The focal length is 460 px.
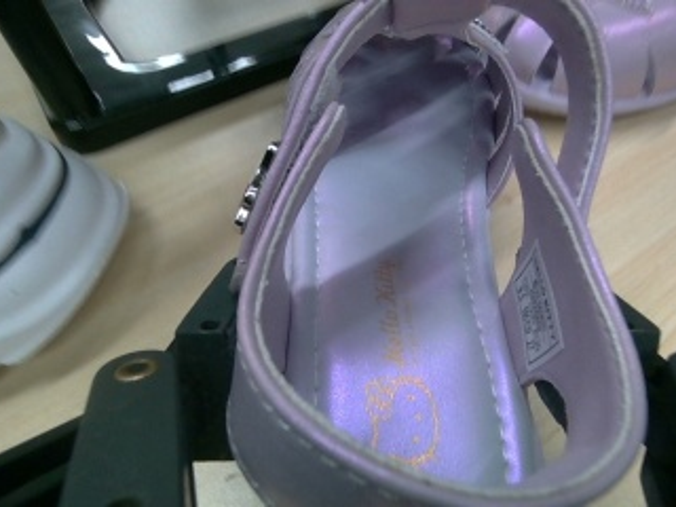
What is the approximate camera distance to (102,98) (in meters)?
0.19

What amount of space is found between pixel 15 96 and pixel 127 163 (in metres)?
0.08

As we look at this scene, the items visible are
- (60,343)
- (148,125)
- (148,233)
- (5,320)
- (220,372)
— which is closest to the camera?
(220,372)

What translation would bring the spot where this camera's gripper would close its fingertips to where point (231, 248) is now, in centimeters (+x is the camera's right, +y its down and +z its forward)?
(-4.9, -0.9, 4.0)

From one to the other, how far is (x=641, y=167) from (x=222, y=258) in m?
0.16

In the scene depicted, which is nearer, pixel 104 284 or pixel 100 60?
pixel 104 284

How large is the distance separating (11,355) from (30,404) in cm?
1.6

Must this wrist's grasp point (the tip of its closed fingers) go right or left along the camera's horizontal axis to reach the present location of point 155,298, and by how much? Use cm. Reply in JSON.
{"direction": "left", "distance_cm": 6.9}

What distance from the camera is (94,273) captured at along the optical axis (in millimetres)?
126

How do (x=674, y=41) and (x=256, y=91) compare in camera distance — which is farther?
(x=256, y=91)

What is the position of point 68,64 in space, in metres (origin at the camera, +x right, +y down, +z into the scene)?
(-0.096, -0.068, 0.166)

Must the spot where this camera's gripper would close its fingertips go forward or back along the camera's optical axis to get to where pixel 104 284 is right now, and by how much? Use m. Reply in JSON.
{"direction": "forward", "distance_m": 0.033}

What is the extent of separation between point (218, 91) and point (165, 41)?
65 mm

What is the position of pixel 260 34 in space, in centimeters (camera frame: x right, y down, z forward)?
(-3.6, -10.2, 21.4)

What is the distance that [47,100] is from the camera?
0.567 ft

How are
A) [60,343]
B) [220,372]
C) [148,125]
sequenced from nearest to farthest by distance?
1. [220,372]
2. [60,343]
3. [148,125]

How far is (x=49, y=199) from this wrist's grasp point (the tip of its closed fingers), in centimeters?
9.1

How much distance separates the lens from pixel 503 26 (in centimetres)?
16.9

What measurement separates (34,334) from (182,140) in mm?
98

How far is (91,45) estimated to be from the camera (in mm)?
208

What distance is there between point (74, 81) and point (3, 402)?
11.3 cm

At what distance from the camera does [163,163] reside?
0.18 meters

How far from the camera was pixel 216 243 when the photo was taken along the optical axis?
155 millimetres

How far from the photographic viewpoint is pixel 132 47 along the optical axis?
9.09 inches

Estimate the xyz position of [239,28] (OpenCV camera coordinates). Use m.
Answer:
(-0.051, -0.117, 0.239)

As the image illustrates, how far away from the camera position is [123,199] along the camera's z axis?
0.14 meters

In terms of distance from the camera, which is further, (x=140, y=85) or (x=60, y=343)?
(x=140, y=85)
